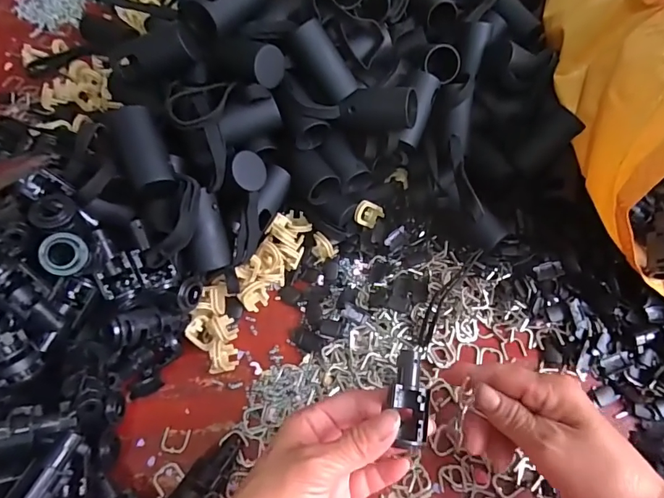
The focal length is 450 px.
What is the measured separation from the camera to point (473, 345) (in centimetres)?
36.2

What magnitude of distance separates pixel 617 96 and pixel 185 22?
0.328 m

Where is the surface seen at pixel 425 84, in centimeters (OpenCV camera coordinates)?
(7.8, -13.7, 36.9)

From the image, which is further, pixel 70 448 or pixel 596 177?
pixel 596 177

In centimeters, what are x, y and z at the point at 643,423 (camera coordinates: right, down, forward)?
(23.7, 13.3, 32.3)

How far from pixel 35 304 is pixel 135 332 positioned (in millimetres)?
60

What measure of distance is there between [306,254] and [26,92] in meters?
0.355

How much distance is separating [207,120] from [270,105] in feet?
0.158

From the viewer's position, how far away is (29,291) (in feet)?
0.993

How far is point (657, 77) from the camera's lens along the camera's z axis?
11.44 inches

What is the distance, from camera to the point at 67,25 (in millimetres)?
555

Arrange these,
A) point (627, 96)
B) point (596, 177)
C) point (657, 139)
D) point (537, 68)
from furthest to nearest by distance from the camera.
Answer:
point (537, 68)
point (596, 177)
point (627, 96)
point (657, 139)

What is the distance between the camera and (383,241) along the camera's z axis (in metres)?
0.383

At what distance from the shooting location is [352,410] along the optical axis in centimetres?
27.0

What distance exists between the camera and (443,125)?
38.6 centimetres

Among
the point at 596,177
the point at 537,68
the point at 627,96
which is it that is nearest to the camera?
the point at 627,96

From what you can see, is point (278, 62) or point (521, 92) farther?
point (521, 92)

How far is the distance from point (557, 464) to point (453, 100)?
0.920 ft

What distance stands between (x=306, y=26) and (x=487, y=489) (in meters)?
0.363

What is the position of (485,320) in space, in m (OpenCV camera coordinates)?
(0.128, 0.060, 0.367)

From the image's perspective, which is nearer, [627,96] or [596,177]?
[627,96]

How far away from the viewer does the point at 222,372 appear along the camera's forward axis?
35.6cm

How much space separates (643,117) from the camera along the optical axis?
0.289 m
